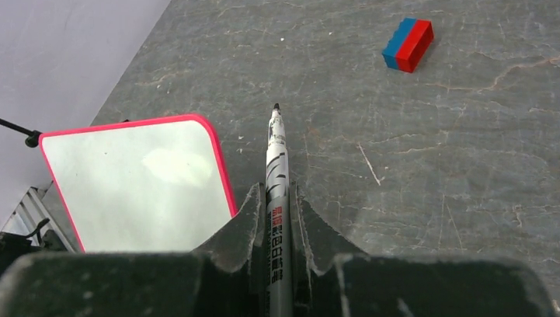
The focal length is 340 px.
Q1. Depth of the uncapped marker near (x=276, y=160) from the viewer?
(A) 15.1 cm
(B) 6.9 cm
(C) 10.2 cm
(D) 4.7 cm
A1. A

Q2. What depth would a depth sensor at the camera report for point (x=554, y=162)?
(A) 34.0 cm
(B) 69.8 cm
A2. A

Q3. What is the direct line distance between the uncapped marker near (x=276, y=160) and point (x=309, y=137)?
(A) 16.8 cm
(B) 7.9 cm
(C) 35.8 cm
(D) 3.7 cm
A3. C

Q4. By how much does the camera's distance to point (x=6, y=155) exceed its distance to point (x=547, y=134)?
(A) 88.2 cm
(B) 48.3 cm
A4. B

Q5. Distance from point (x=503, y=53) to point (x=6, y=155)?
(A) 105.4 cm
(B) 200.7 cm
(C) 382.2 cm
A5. A

